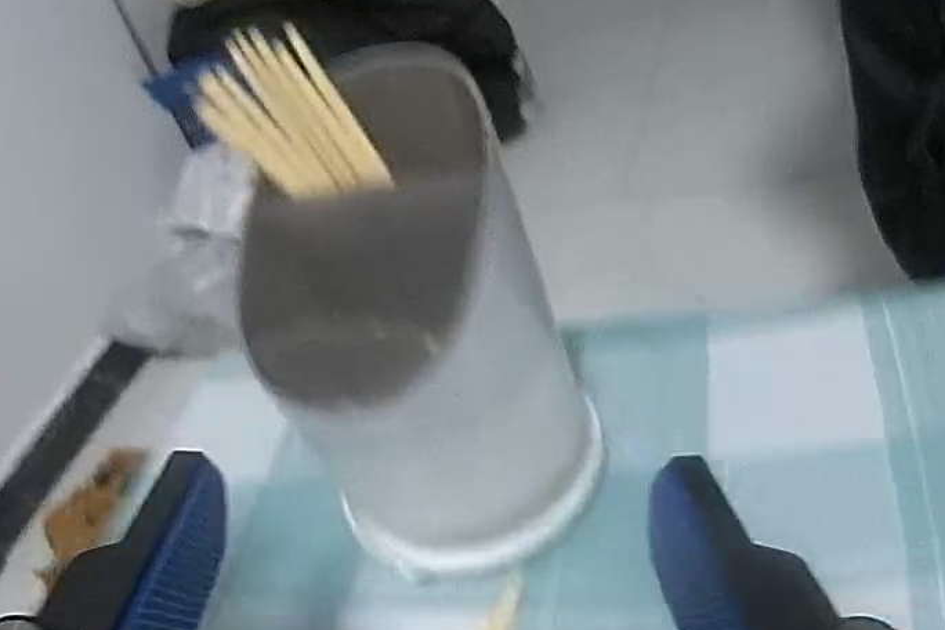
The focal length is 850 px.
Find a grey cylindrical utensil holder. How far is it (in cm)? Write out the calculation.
Position in the image: (415, 282)
Endpoints: (257, 373), (539, 271)
Size in pixels = √((539 - 257)² + (373 - 271)²) = 300 px
Real size ≈ 10.7 cm
Depth = focal length × real size / size in pixels = 850 × 10.7 / 300 = 30.3 cm
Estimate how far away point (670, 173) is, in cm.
127.7
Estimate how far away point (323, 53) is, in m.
1.308
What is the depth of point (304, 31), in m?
1.295
